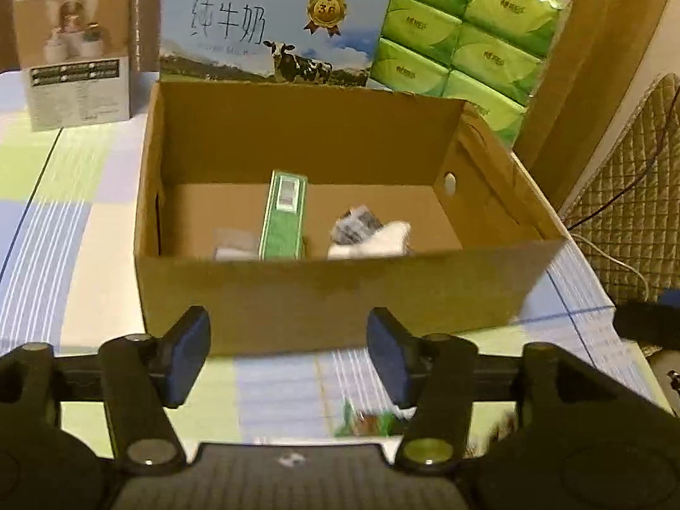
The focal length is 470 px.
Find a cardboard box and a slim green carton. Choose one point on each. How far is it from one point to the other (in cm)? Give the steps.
Cardboard box: pixel (342, 292), depth: about 32.0 cm
Slim green carton: pixel (284, 214), depth: about 37.1 cm
Offset in the image plane: about 6.7 cm
Depth offset = 37.1 - 32.0 = 5.1 cm
Straight-line distance = sqrt(offset in the image plane^2 + depth offset^2) = sqrt(6.7^2 + 5.1^2) = 8.4 cm
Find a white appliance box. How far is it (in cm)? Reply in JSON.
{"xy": [76, 43], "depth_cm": 47.2}
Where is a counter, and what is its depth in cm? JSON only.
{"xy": [7, 243], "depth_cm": 40.1}
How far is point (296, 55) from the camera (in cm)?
56.5
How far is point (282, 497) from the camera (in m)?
0.052
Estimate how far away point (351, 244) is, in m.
0.460
